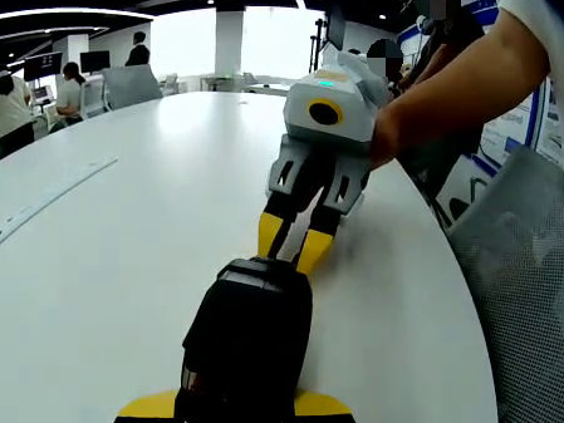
Tell me how far into the scene point <236, 72> sits, measured from the camera. I need it in cm.

522.1 centimeters.

Which would the camera see as farther away: point <206, 240> or point <83, 318>?

Point <206, 240>.

Please compute the straight-line distance between point <236, 72> and point <302, 220>. I need it in cm.

587.2 centimeters.

Find the distance between point <302, 220> and the camera. I need it in cm.

31.3 centimeters.

I want to know how far point <137, 256> is from the camera. I need it in cm.

22.3 centimeters.

Checking: how far is point <391, 281> from my camera right now, in cm?

24.1 centimeters.

